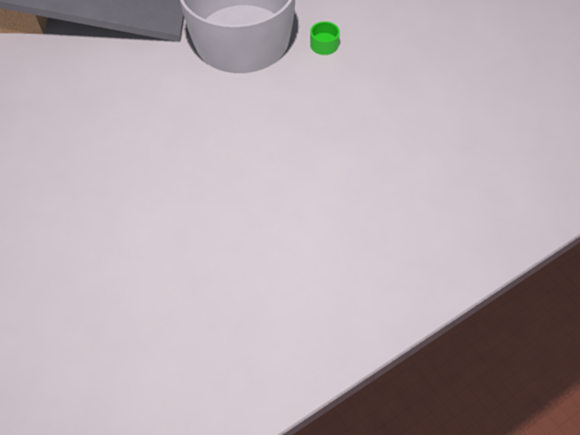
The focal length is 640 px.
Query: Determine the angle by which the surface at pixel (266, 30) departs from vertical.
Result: 3°
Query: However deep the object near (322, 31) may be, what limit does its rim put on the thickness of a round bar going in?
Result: 3 cm
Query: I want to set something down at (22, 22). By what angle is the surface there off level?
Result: 90°
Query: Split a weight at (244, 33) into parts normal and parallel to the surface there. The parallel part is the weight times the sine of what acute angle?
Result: 88°
